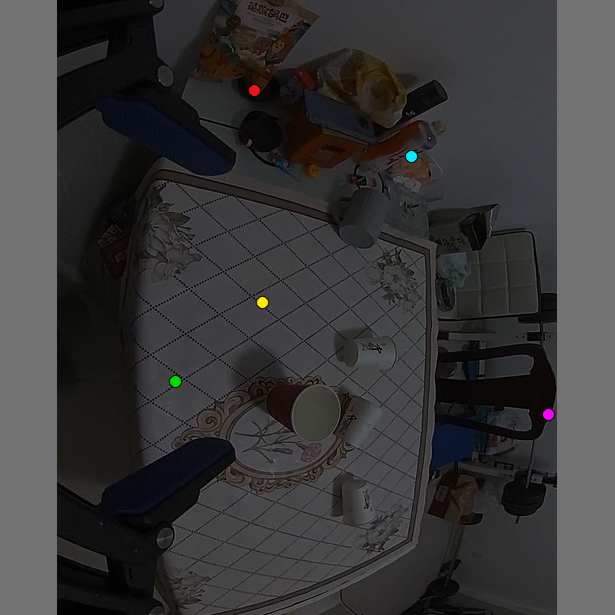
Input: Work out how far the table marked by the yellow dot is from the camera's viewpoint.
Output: 527 mm.
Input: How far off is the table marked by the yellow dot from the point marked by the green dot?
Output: 192 mm.
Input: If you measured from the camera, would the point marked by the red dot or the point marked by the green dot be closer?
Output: The point marked by the green dot.
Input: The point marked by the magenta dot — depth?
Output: 975 mm.
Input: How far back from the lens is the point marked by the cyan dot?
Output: 709 mm.
